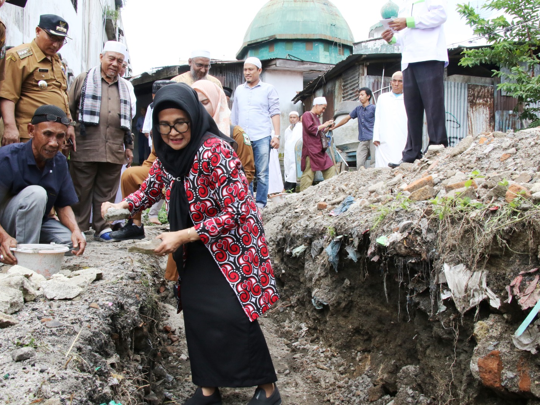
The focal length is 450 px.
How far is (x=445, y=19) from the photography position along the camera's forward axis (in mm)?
4475

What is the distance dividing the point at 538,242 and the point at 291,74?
568 inches

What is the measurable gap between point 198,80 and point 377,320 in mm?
3125

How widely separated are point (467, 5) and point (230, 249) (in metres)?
7.58

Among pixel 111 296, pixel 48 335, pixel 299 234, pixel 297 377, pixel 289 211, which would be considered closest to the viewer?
pixel 48 335

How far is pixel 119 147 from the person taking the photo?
4722 mm

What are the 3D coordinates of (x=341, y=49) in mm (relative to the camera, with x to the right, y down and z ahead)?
(3602, -7676, 22436)

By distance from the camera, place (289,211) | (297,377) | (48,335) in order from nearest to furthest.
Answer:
(48,335) → (297,377) → (289,211)

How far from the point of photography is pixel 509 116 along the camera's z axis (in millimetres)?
10727

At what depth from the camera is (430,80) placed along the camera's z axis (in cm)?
443

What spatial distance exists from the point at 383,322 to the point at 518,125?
32.5 feet

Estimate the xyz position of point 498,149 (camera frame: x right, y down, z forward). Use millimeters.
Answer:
(1947, -456, 3830)

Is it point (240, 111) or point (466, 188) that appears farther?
point (240, 111)

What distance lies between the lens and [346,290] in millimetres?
3349

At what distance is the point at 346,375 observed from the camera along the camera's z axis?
3.16 m

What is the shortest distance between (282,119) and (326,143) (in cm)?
899

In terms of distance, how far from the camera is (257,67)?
5702mm

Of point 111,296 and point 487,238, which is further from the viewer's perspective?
point 111,296

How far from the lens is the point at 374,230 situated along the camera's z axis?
2.99 meters

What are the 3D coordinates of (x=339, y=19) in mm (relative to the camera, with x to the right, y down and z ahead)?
(3636, -9553, 23389)

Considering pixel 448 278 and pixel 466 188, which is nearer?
pixel 448 278

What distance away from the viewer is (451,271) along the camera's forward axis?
238 centimetres

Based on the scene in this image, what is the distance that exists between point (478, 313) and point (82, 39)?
11801 millimetres
